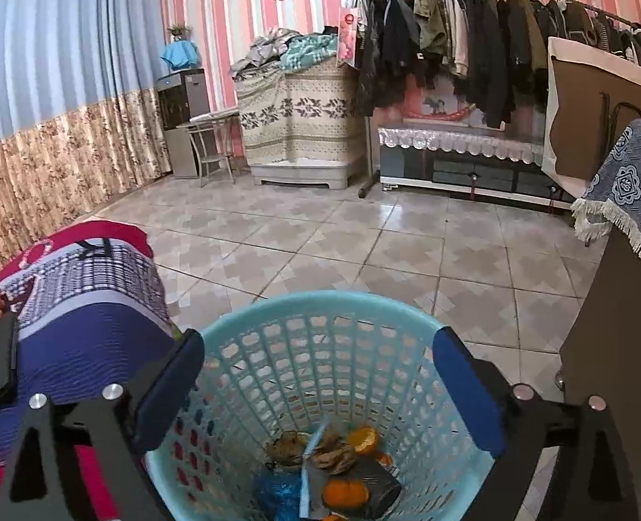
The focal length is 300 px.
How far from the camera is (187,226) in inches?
65.08

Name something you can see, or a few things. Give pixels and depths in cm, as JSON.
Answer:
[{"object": "clothes rack", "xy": [486, 45], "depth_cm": 103.8}, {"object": "light blue plastic basket", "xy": [315, 302], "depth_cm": 28.5}, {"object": "blue wrapper", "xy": [278, 500], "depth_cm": 25.5}]

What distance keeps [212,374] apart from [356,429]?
219mm

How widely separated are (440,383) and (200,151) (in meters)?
2.747

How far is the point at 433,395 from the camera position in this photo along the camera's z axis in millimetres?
247

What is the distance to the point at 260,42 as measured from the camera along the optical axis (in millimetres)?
1562

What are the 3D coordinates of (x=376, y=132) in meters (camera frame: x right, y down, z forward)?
(0.379, -0.859, 1.886)

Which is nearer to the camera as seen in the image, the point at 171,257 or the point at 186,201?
the point at 171,257

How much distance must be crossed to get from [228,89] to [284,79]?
1.012 m

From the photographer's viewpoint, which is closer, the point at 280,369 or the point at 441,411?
the point at 441,411

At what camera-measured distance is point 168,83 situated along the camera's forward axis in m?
2.128

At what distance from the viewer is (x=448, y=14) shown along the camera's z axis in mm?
1056

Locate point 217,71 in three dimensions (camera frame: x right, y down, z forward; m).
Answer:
(-0.928, -1.700, 2.219)

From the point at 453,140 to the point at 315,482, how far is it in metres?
1.721

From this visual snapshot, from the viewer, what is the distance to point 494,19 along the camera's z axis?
95.2 centimetres

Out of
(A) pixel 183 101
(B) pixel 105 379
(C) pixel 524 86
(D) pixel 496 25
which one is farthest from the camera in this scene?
(A) pixel 183 101

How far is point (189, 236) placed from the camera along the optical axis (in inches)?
60.76

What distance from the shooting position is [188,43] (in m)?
2.031
